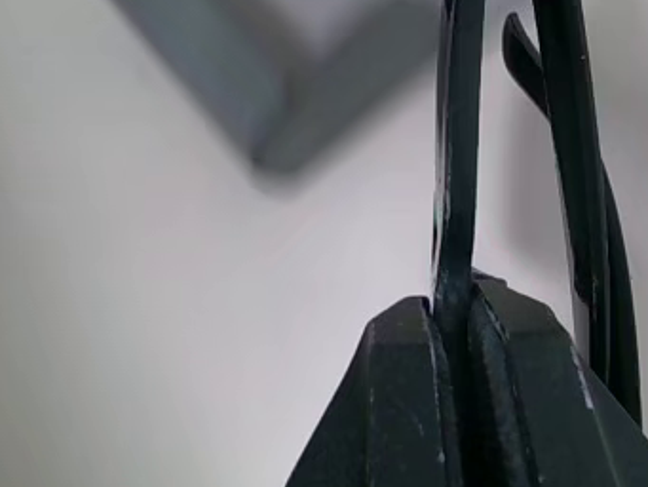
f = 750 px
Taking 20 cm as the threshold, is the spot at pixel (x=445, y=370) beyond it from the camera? nope
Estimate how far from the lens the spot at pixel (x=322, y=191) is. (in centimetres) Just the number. 18.6
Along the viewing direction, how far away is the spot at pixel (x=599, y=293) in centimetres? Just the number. 9.4
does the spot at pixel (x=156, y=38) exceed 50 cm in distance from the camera nope
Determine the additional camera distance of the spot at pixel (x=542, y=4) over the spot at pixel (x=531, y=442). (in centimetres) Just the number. 3.8
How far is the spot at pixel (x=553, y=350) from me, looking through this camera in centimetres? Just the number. 7.1
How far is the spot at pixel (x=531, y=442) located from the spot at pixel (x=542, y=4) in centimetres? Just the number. 6.4
